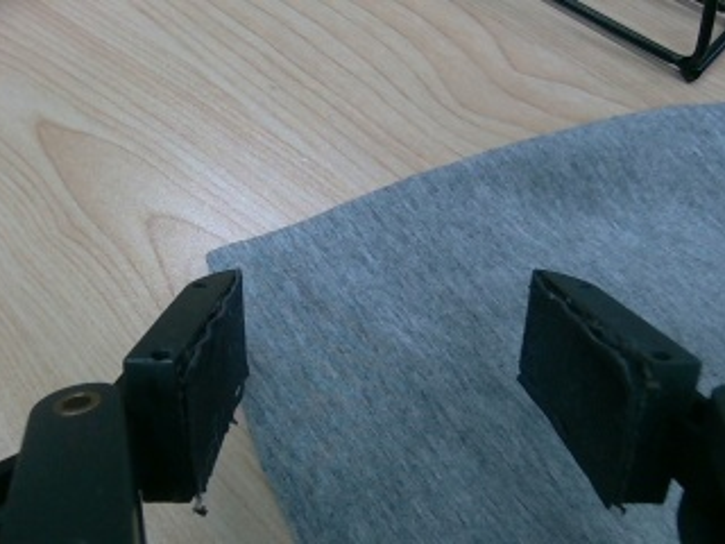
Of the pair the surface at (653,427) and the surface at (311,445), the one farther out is the surface at (311,445).
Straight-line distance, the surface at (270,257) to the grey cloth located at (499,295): 2.3 inches.
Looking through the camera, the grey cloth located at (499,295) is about 5.0 inches away.
